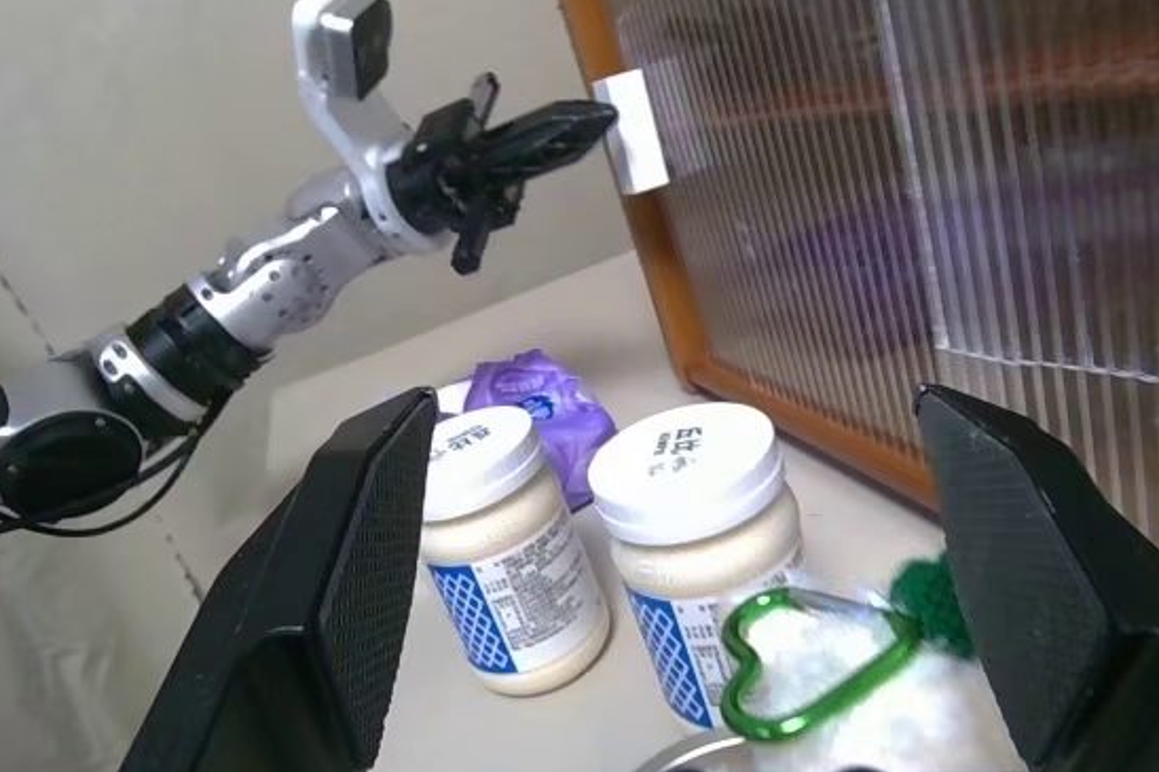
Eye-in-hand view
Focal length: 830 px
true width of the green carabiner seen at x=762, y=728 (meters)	0.031
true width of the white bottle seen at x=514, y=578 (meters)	0.050
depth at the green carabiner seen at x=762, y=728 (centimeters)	14.3
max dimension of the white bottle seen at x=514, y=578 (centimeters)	10.3
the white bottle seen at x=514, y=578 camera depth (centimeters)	28.1
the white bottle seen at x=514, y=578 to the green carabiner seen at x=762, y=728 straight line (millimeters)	150
